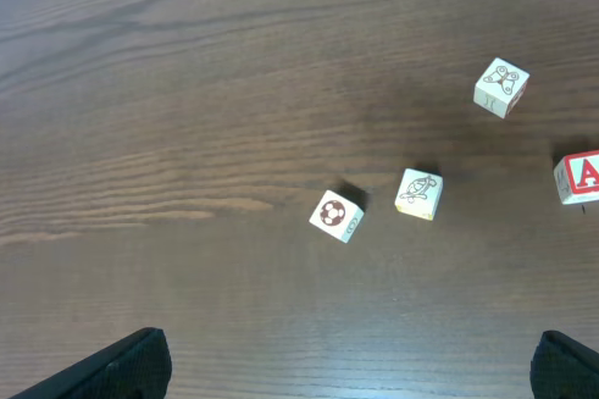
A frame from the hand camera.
The white block at pixel (337, 216) width? Answer: 3.6 centimeters
